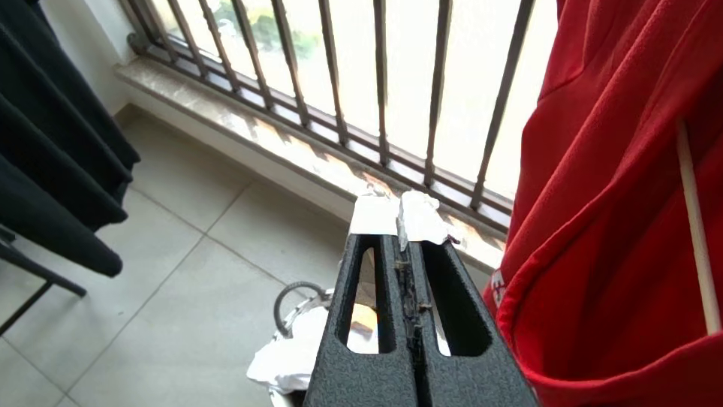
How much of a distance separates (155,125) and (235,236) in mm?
625

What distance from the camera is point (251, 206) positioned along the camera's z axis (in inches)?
62.99

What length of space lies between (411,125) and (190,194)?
2.914 feet

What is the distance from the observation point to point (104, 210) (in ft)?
3.363

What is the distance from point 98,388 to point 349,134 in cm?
100.7

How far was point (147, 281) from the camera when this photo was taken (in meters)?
1.499

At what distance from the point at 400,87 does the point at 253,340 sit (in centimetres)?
80.7

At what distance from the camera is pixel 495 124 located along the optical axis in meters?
0.917

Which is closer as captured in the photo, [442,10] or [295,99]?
[442,10]

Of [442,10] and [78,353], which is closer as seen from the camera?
[442,10]

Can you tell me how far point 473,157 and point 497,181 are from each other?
0.254ft

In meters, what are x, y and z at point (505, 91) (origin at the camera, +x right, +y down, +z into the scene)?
(0.248, -0.192, 0.846)

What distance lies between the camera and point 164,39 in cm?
151.8

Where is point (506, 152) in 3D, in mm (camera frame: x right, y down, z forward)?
(301, -105, 1018)

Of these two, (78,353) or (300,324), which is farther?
(78,353)

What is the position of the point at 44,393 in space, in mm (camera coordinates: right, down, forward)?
(-910, 546, 1343)

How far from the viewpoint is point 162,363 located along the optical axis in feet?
4.450

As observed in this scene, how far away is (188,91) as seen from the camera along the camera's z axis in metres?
1.532

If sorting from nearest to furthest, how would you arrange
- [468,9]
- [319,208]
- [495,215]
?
[468,9] < [495,215] < [319,208]

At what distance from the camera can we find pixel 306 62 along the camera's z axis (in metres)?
1.197

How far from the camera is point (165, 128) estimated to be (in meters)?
1.822

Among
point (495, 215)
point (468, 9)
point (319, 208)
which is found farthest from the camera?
point (319, 208)

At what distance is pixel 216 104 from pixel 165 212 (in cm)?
41.8
